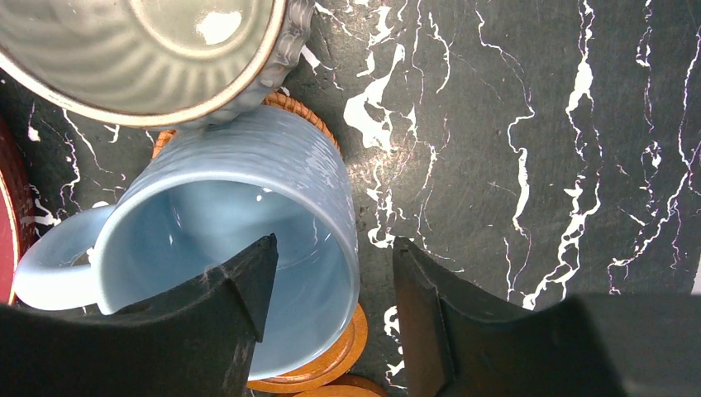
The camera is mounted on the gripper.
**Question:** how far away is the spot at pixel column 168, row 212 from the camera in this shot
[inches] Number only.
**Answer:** 6.5

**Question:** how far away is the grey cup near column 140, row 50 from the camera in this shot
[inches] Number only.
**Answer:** 5.9

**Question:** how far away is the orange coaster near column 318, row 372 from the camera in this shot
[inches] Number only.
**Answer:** 10.3

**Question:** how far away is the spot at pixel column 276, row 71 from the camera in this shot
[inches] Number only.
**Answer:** 4.9

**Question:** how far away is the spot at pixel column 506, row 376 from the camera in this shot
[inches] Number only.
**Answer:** 2.0

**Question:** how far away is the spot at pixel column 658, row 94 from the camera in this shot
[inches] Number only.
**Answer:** 8.5

